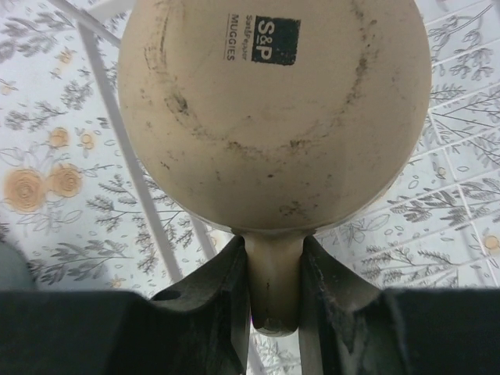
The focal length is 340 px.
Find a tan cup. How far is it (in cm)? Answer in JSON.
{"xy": [273, 89], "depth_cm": 8.1}
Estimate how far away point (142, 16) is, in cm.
8.6
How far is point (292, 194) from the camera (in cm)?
8.8
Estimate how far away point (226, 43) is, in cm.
8.1
